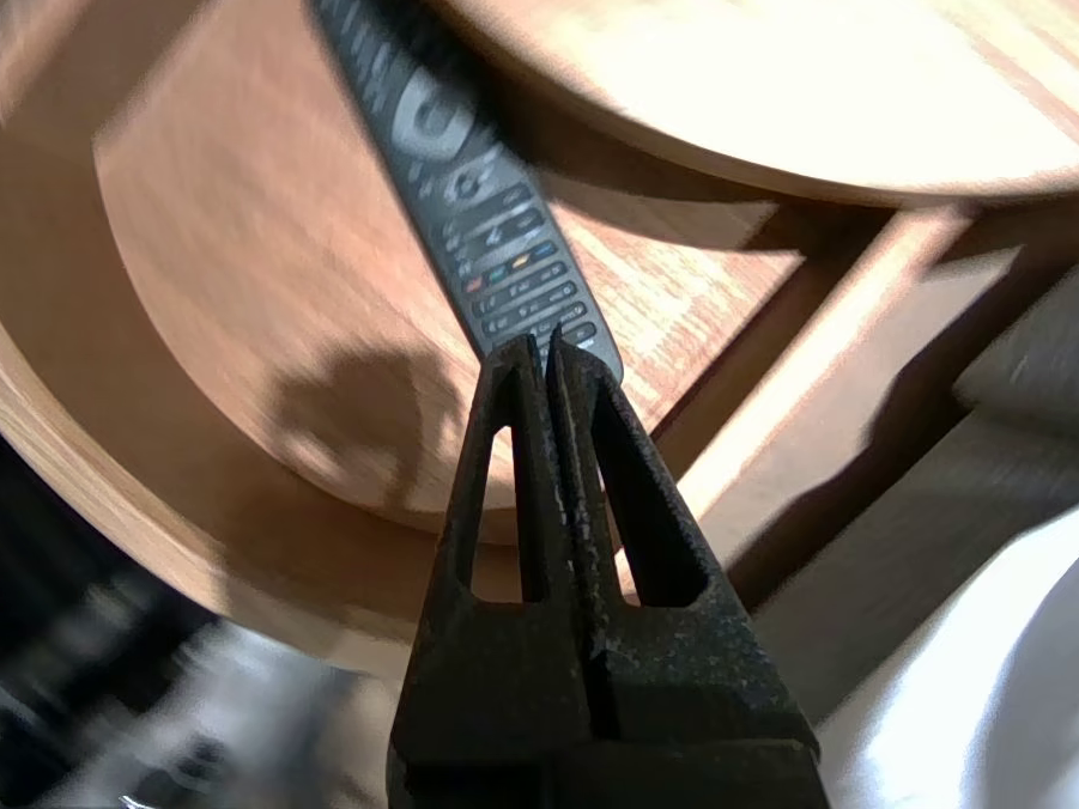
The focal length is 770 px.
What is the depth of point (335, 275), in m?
0.325
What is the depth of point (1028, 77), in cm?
20.5
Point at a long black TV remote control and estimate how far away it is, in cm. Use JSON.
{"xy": [472, 200], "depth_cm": 30.3}
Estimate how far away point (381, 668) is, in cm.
23.3
